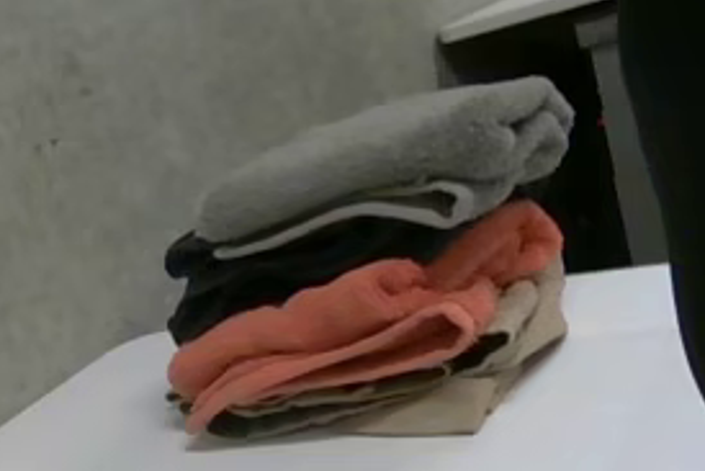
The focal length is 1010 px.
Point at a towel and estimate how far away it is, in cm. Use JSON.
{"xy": [487, 137], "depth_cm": 54.8}
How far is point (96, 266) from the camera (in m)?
1.009
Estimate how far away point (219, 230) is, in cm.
64.8
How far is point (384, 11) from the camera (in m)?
1.602
